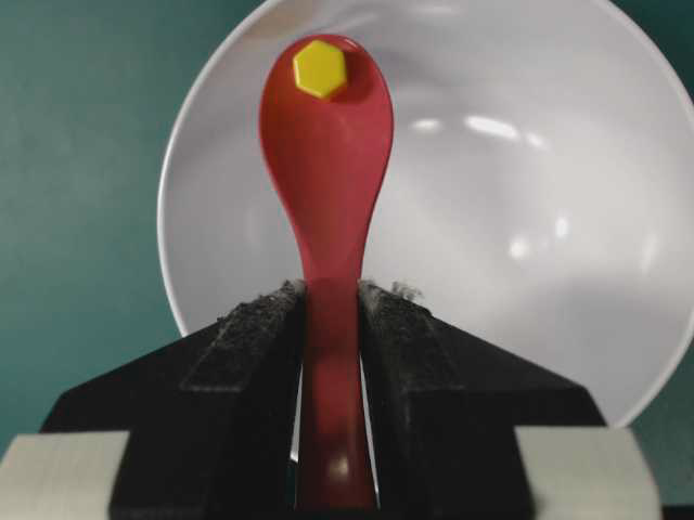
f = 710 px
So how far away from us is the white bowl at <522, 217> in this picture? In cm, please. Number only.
23.8
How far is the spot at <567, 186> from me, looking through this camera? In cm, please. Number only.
22.7
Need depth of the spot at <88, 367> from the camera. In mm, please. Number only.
281
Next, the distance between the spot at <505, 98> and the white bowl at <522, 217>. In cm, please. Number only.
4.0
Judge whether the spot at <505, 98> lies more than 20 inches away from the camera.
No
